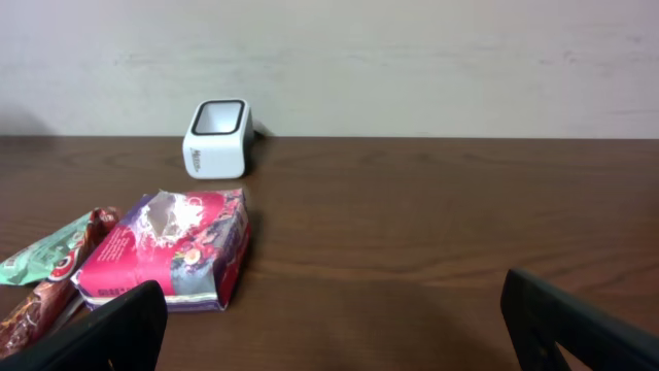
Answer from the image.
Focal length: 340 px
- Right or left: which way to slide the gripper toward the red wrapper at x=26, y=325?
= left
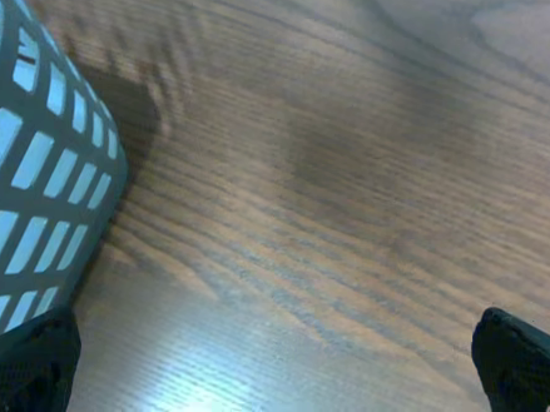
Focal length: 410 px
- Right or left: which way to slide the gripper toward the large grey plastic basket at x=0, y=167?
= left
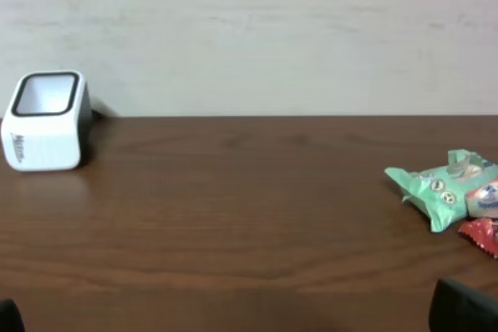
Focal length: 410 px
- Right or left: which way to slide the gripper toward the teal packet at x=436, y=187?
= right
